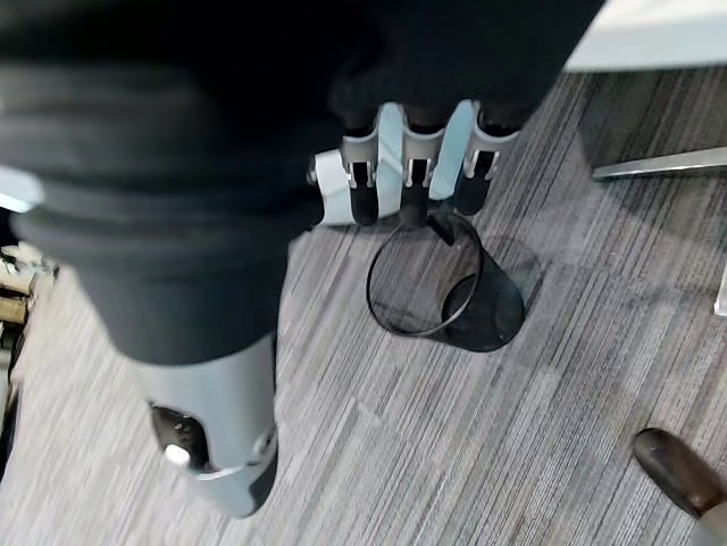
The camera sees the spot at 494,349 at a depth of 0.679 m.
The camera is separated from the spot at 653,290 by 0.558 m.
In the real scene, the spot at 494,349 and the spot at 686,378 are separated by 0.269 m, point to point.
Between the spot at 493,211 and the spot at 686,378, the lens is nearest to the spot at 686,378.
distance from the spot at 548,113 to the spot at 493,211 is roughly 0.222 m
From where the picture was taken, the spot at 677,432 is about 0.499 m away.
The estimated depth of the spot at 548,113 from the camera is 0.733 m.
In this image, the depth of the spot at 384,422 is roughly 0.782 m.
